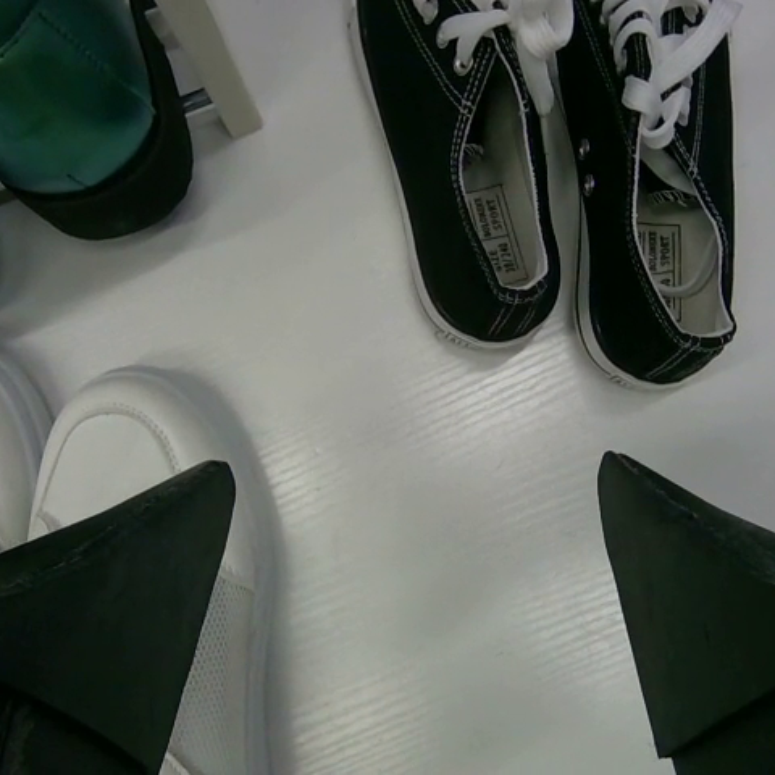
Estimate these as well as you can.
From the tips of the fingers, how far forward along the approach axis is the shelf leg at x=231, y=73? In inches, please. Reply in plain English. The approach depth from the fingertips to the shelf leg at x=231, y=73 is about 7.8 in.
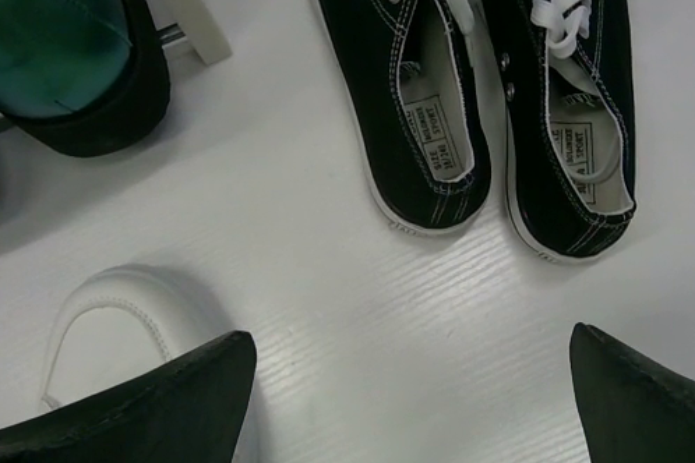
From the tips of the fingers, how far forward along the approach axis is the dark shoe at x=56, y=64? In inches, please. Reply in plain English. The approach depth from the fingertips to the dark shoe at x=56, y=64 is about 4.9 in.
